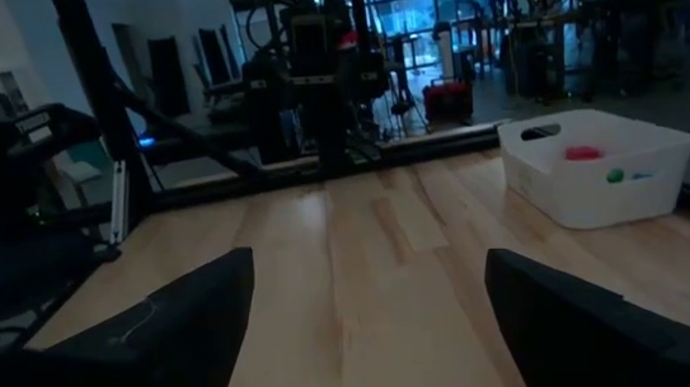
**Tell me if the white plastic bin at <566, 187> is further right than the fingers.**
Yes

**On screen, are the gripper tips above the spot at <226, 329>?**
Yes

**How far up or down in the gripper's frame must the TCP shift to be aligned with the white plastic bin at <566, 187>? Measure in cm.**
8.7 cm down

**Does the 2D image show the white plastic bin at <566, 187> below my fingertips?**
No

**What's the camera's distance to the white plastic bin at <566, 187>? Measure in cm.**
42.9 cm

